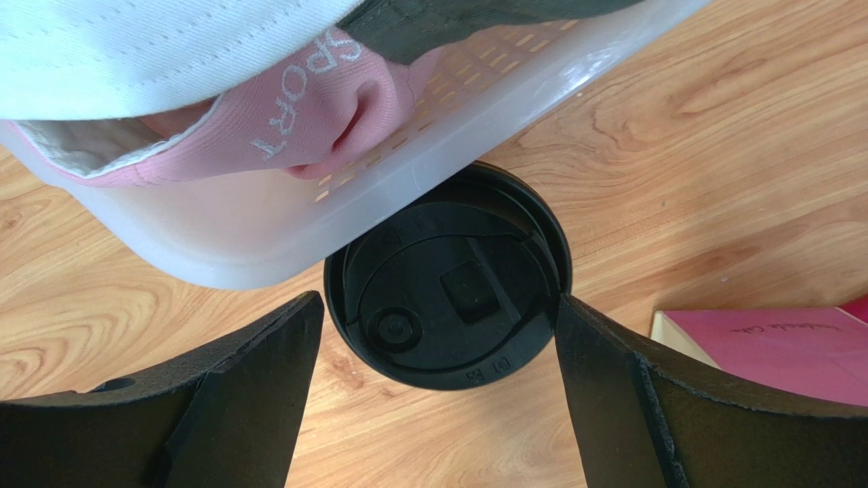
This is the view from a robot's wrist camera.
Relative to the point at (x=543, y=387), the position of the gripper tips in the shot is higher.
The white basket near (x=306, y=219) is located 0.051 meters from the end effector's fingertips.
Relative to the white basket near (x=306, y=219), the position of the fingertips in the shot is lower.
